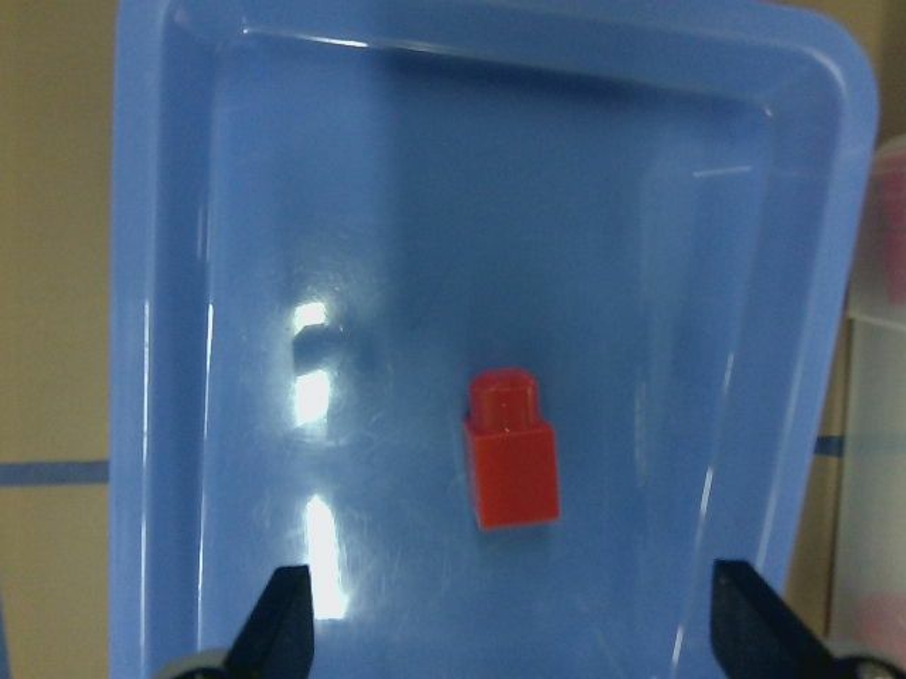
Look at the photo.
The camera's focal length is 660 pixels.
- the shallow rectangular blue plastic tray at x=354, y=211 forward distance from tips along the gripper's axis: 12.1 cm
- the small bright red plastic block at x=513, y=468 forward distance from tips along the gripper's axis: 9.6 cm
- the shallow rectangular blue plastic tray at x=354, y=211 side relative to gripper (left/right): Left
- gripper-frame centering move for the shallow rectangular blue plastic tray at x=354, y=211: Left by 5.5 cm; up by 9.8 cm
